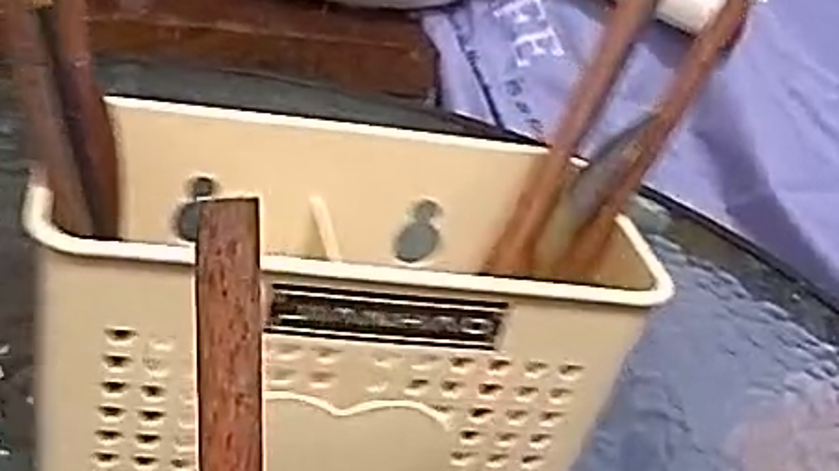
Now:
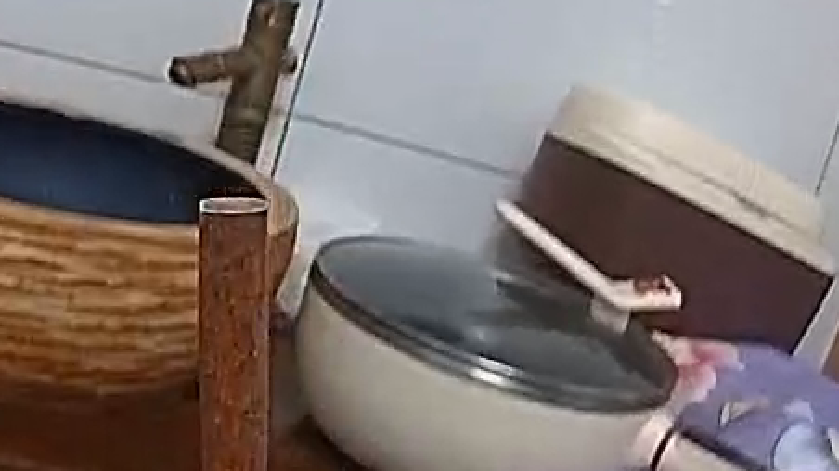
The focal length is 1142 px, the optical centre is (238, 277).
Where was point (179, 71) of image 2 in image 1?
out of view
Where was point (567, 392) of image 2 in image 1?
out of view
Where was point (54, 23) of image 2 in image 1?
out of view
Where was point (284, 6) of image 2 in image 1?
out of view
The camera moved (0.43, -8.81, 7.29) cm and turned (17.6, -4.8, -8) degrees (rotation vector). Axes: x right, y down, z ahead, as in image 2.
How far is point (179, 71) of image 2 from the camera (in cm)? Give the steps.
Same point in image 1: out of view, so can't triangulate
Depth ≈ 93.7 cm
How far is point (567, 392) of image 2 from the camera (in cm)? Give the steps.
Same point in image 1: out of view, so can't triangulate
Depth ≈ 71.4 cm
